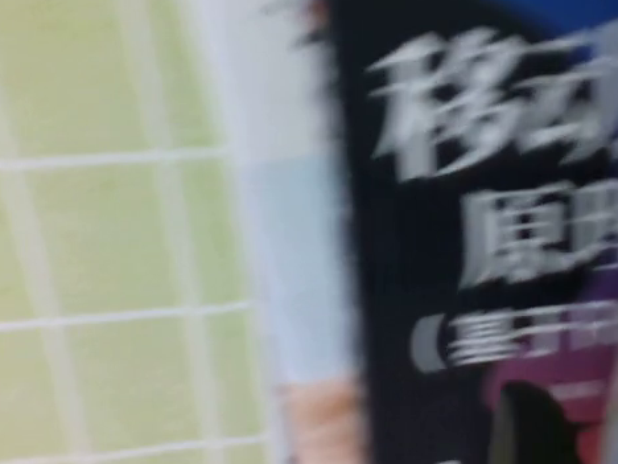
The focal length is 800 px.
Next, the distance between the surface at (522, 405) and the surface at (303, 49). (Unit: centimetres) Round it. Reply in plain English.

Best guess: 8 centimetres.

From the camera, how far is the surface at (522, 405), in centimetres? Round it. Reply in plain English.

Maybe 10 centimetres.

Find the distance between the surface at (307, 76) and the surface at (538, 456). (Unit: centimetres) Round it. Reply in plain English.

About 9 centimetres apart.

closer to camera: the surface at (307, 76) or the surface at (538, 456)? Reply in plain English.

The surface at (538, 456) is closer to the camera.

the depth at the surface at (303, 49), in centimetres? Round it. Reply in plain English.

I'd estimate 16 centimetres.

